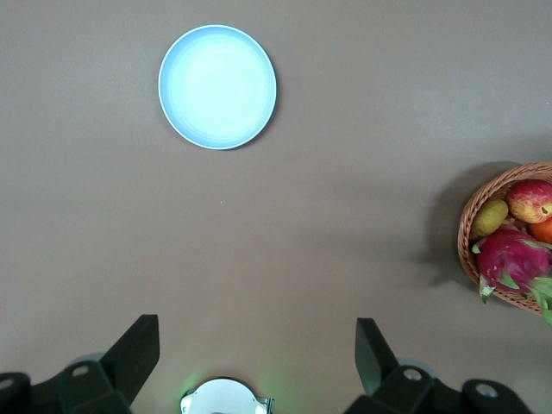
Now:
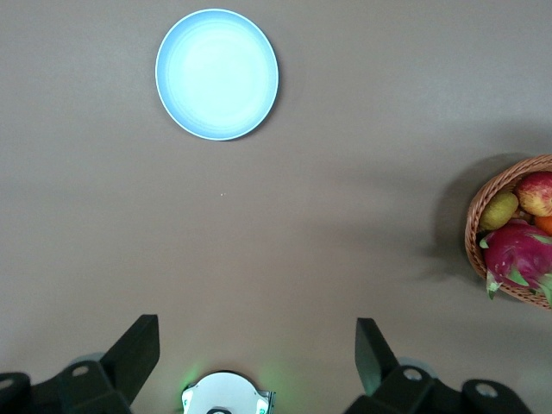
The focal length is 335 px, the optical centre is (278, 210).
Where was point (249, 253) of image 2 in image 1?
[248, 259]
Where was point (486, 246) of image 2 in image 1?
[478, 251]
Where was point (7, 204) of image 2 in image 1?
[11, 212]
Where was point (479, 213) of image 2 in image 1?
[470, 219]
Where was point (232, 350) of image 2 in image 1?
[231, 356]
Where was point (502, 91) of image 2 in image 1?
[490, 103]
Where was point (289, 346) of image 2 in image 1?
[287, 352]
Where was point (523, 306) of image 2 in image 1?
[516, 311]
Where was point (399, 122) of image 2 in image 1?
[393, 132]
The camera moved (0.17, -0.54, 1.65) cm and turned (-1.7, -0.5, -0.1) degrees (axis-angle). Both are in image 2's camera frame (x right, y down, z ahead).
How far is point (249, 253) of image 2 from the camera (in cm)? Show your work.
Match in image 1: (248, 259)
Lens distortion: small
Corrected for the turn = (248, 259) rotated by (1.7, 0.5, 0.1) degrees = (251, 249)
Parallax in y = 249 − 253 = -4 px, too small to triangulate
Depth ≈ 63.8 cm
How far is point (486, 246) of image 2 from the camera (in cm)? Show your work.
Match in image 1: (478, 251)
Lens distortion: small
Corrected for the turn = (478, 251) rotated by (1.7, 0.5, 0.1) degrees = (481, 241)
Parallax in x = 481 − 486 = -5 px, too small to triangulate
Depth ≈ 56.1 cm
